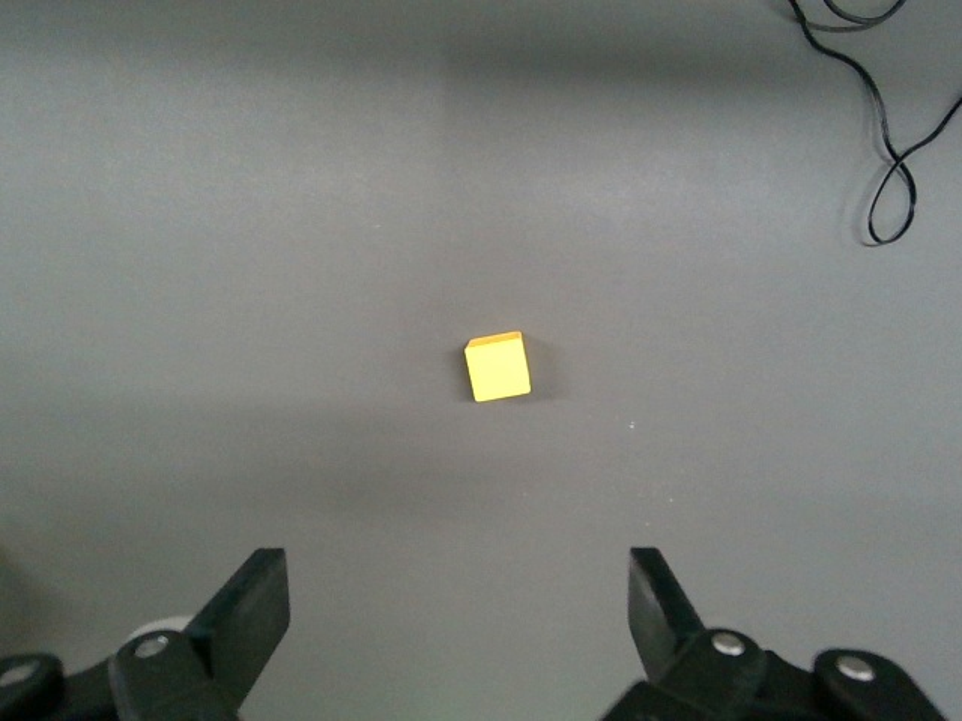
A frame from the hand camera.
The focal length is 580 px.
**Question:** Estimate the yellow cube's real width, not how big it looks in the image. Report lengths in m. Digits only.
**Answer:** 0.05

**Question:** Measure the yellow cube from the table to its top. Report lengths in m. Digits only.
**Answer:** 0.05

